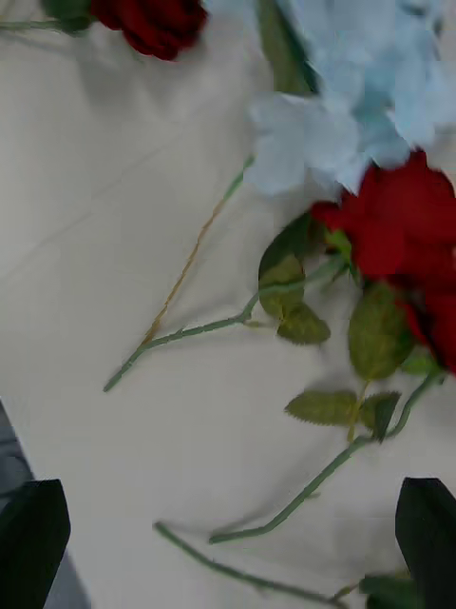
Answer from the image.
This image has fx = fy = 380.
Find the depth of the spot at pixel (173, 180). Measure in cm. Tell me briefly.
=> Somewhere near 30.7 cm.
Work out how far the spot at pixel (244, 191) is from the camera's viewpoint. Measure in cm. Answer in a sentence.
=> I'd say 28.6 cm.
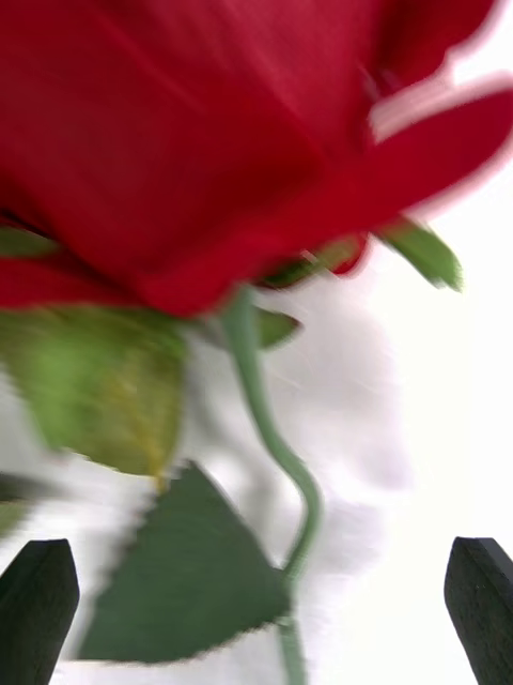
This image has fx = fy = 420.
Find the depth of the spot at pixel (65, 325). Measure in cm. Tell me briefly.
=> Somewhere near 10.8 cm.
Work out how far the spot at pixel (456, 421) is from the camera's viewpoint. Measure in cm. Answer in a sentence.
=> I'd say 11.6 cm.
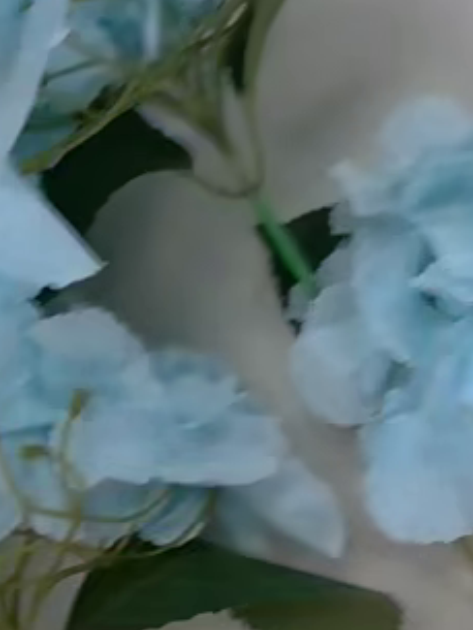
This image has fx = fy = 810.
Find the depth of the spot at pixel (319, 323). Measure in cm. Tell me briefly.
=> Somewhere near 26.4 cm.
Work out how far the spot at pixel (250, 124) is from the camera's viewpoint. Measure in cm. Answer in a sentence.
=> I'd say 29.5 cm.
